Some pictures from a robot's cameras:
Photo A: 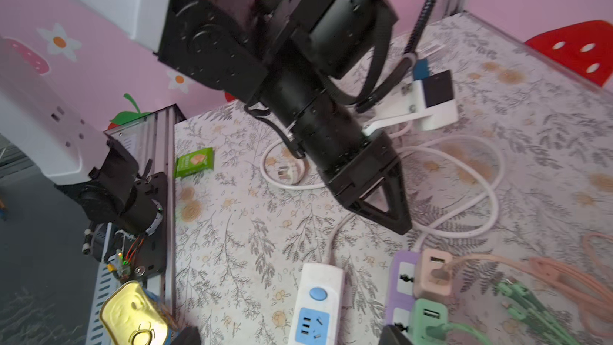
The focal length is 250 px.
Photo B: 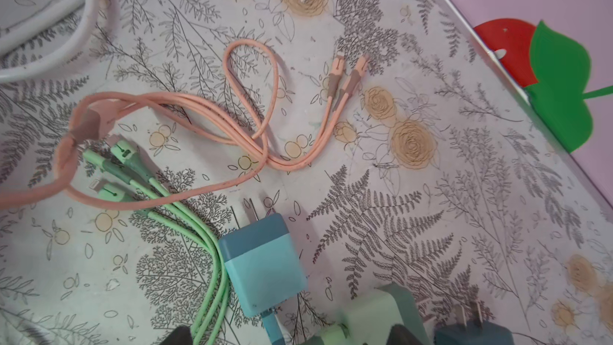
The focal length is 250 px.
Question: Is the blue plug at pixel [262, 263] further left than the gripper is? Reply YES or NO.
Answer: YES

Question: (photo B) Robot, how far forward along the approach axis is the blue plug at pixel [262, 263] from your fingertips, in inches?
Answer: 2.1 inches from the fingertips.

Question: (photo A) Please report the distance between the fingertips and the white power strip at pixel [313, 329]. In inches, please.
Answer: approx 8.0 inches

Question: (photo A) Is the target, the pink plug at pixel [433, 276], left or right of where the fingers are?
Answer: It's right for the pink plug at pixel [433, 276].

